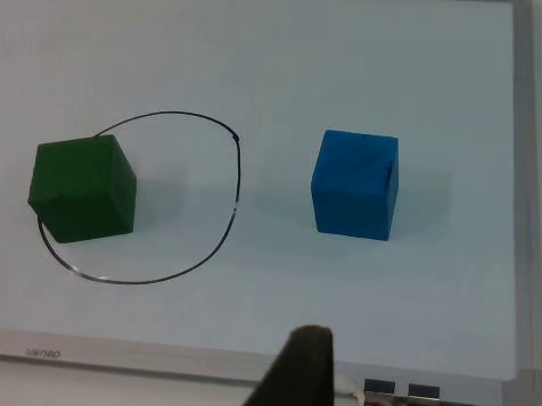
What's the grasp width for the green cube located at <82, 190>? 7.3cm
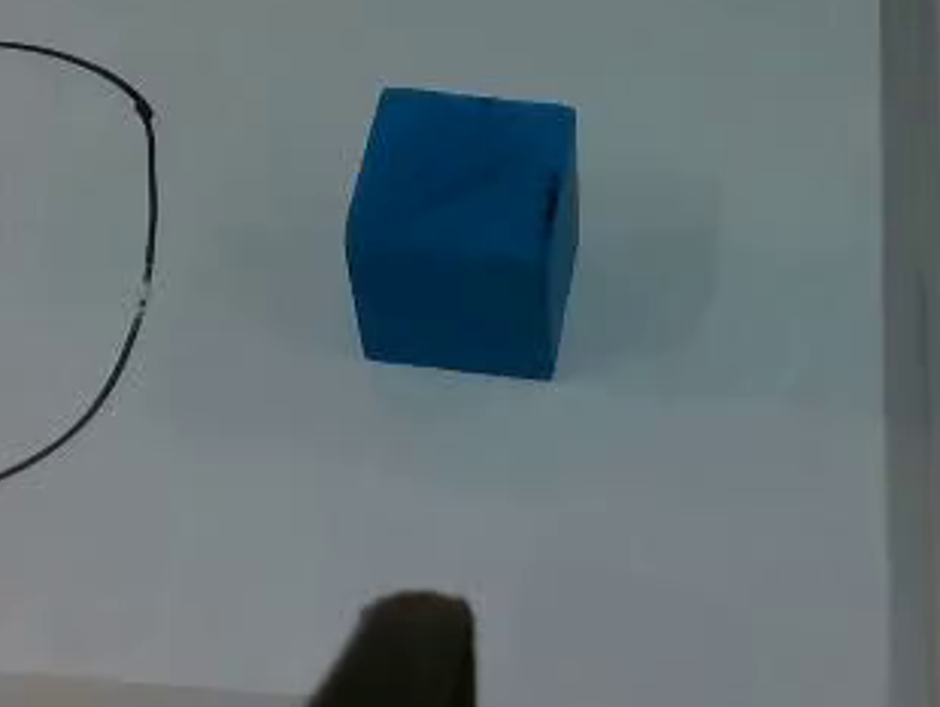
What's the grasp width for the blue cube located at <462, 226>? 5.6cm
